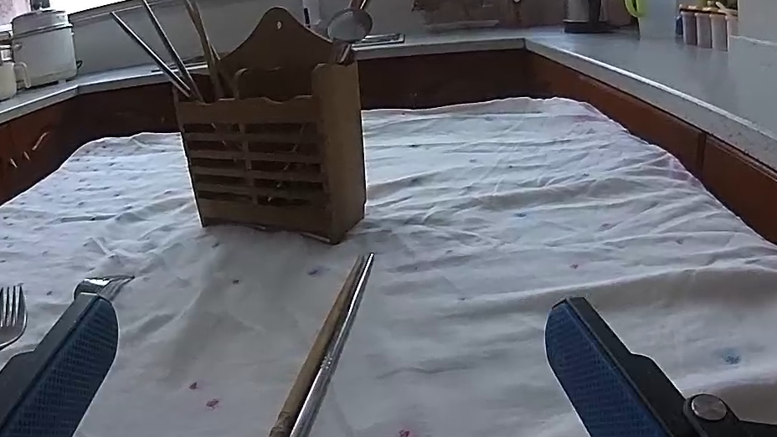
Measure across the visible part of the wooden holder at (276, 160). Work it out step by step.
Real size ~ 19.5 cm
Edge pixels: (261, 227), (280, 7)
Size in pixels = sqrt((280 - 261)**2 + (227 - 7)**2) = 221 px
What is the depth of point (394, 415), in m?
0.213
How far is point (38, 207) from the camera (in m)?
0.557
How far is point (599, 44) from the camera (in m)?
1.080
